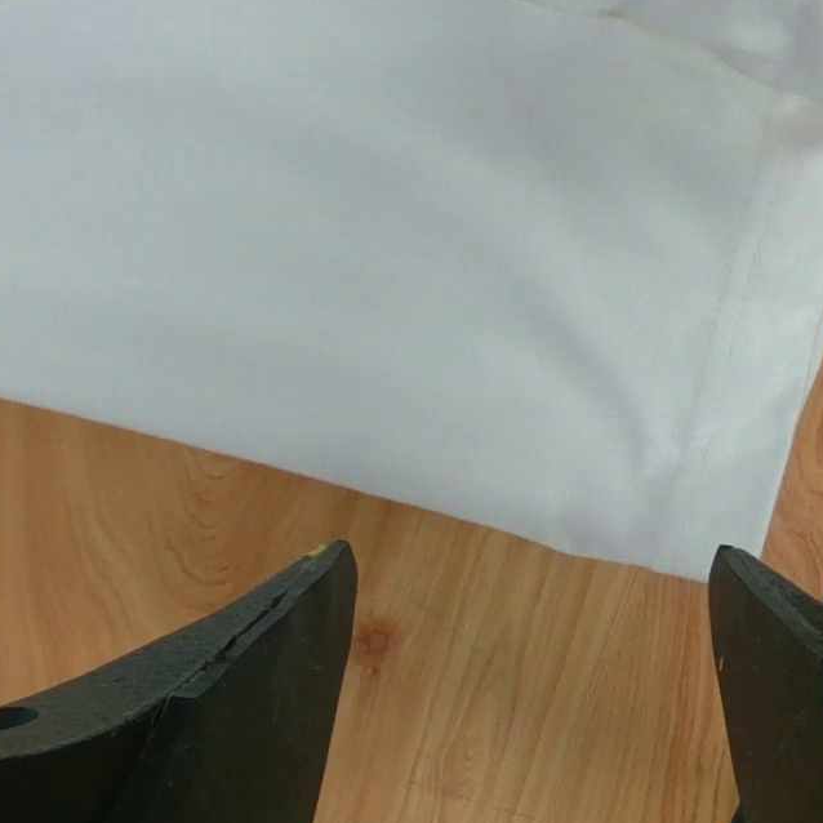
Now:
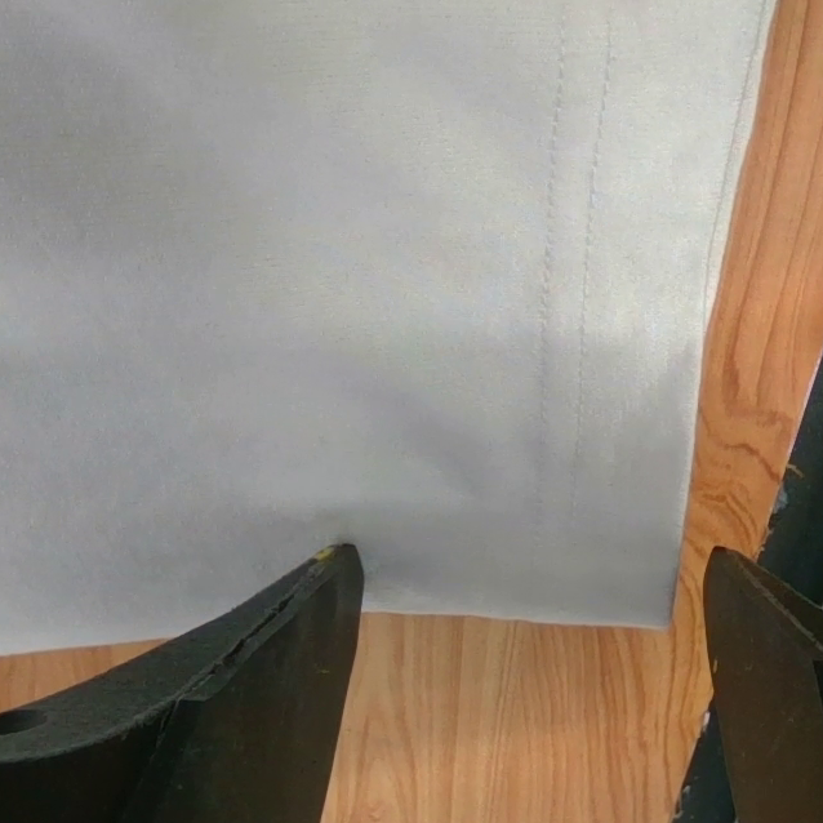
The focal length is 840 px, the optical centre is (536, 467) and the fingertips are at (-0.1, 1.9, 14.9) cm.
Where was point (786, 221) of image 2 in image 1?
out of view
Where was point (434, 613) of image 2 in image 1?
[575, 555]
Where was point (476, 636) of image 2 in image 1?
[597, 596]
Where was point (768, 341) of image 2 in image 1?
out of view
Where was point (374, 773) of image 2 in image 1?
[482, 706]
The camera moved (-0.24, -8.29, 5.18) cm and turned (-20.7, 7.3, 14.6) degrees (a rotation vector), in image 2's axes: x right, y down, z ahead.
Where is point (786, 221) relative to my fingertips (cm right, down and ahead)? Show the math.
Same point in image 1: out of view, so can't triangulate
Depth ≈ 13.6 cm
Right of the camera = (x - centre x) * depth / focal length = (786 - 536) * 13.6 / 840 = 4.0 cm
Down from the camera = (y - centre y) * depth / focal length = (221 - 467) * 13.6 / 840 = -4.0 cm
Offset = (right, down, depth) - fingertips = (4.0, -4.0, 13.6) - (-0.1, 1.9, 14.9) = (4.1, -5.9, -1.3) cm
Between the fingers? no
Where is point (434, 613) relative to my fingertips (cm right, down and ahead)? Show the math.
Same point in image 1: (575, 555)
Lens distortion: small
Without the rotation = (575, 555) rotated by (20.7, -7.3, -14.6) degrees = (449, 250)
Disparity in y = 250 - 613 = -363 px
Pixels from centre = 250 - 467 = -217 px
Depth = (focal length * move down - pixels from centre * move ahead) / disparity = (840 * (-8.29) - (-217) * 5.18) / (-363) = (-6963.6 - (-1124.06)) / (-363) = -5839.54 / (-363) = 16.1 cm
Right of the camera = (x - centre x) * depth / focal length = (434 - 536) * 16.1 / 840 = -2.0 cm
Down from the camera = (y - centre y) * depth / focal length = (613 - 467) * 16.1 / 840 = 2.8 cm
Offset = (right, down, depth) - fingertips = (-2.0, 2.8, 16.1) - (-0.1, 1.9, 14.9) = (-1.9, 0.9, 1.2) cm
Between the fingers? maybe
